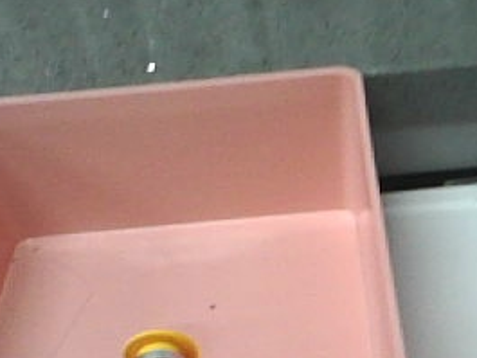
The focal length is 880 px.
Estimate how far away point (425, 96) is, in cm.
53.6
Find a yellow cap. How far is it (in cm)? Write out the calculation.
Pixel: (155, 340)
Edge pixels: (125, 348), (198, 348)
Span in the image = 198 - 125 = 73 px
Actual span ≈ 3.8 cm
Distance from the camera = focal length · actual span / span in the image = 880 · 3.8 / 73 = 45.8 cm
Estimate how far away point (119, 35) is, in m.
0.576
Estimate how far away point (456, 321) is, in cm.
49.6
